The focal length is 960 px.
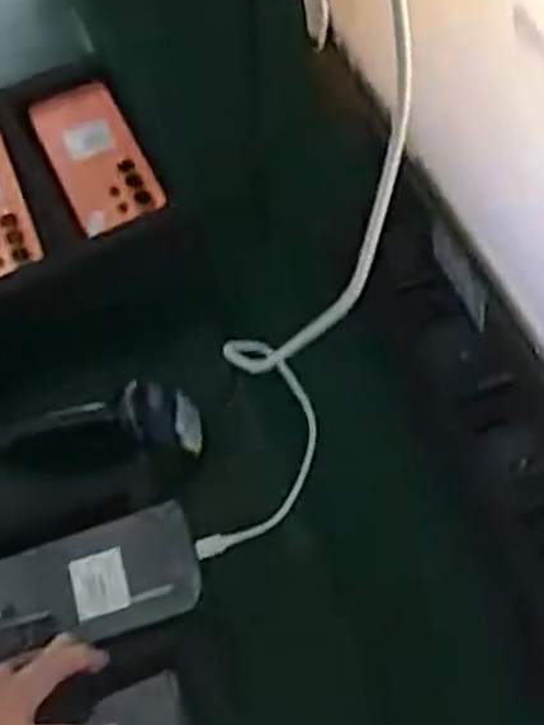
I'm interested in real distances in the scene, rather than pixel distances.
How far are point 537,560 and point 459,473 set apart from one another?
0.312 feet

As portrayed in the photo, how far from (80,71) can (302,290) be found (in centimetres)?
31.6

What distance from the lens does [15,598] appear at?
2.107 feet

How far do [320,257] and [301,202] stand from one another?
0.051 meters

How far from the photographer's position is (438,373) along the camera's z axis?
843 millimetres

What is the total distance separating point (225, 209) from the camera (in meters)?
0.855

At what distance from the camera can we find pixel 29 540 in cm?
65.5

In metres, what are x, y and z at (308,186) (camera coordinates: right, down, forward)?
(0.031, -0.152, 0.854)

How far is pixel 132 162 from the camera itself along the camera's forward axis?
88.7cm

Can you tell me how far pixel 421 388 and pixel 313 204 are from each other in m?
0.187

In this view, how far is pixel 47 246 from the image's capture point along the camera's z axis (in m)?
0.850

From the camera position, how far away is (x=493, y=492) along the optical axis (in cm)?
81.3

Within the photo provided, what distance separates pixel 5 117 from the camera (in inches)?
36.53

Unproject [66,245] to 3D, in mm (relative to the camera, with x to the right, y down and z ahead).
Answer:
(-184, -103, 852)

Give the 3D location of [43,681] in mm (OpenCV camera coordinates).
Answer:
(-139, 194, 563)

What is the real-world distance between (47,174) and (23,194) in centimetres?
3.2

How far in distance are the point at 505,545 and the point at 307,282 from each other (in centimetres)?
28.5

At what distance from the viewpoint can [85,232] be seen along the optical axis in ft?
2.844
